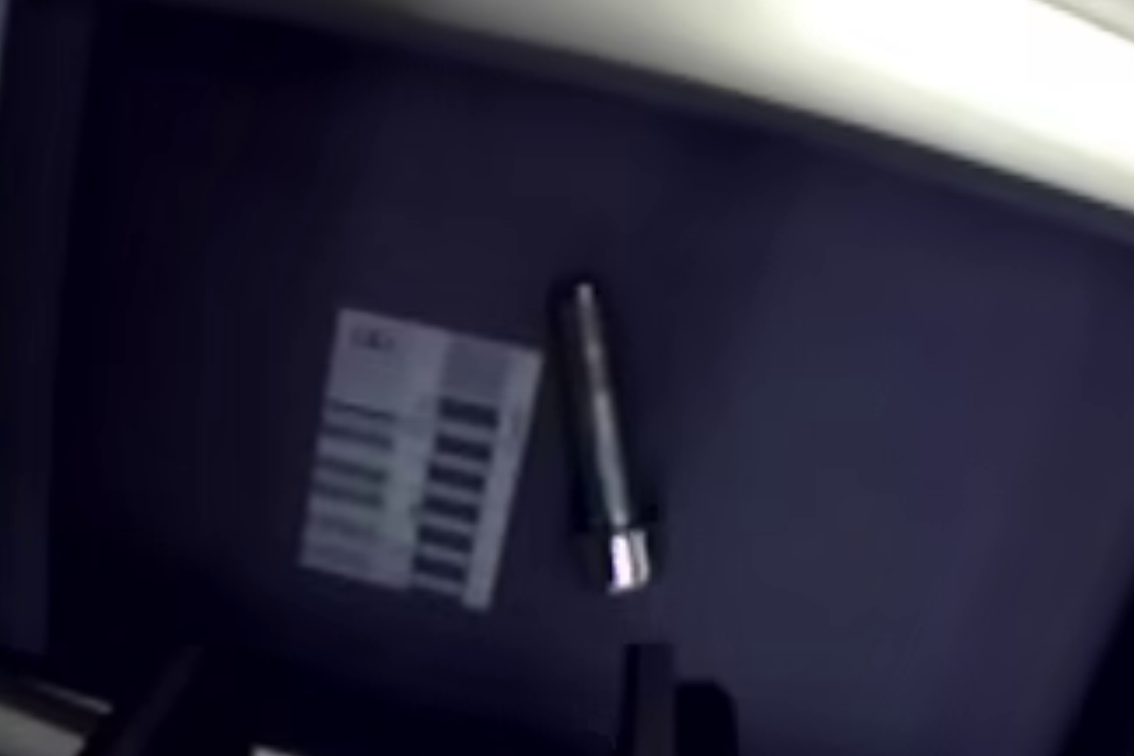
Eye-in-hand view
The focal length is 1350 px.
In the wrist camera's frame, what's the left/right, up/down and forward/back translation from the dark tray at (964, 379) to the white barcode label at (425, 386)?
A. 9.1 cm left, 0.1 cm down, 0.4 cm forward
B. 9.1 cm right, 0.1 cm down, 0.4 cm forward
A. 9.1 cm left, 0.1 cm down, 0.4 cm forward

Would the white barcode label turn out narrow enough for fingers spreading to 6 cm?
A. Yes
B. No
A. Yes

